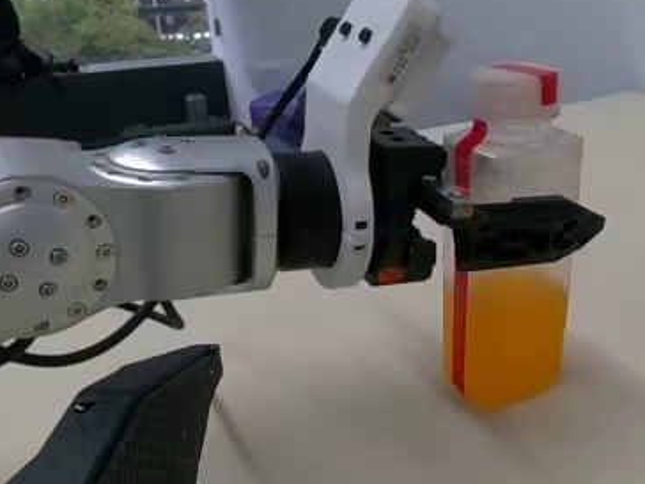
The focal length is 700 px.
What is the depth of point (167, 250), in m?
0.242
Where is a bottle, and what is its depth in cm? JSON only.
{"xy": [505, 316], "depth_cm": 32.3}
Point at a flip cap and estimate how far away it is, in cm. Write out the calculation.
Position in the image: (512, 91)
Opposite edges: (476, 92), (559, 90)
Size in the image = √((559 − 476)² + (92 − 90)²) = 83 px
Physical size ≈ 3.4 cm
Depth = focal length × physical size ÷ size in the image = 700 × 3.4 ÷ 83 = 28.7 cm
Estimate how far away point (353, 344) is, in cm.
39.9
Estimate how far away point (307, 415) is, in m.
0.346
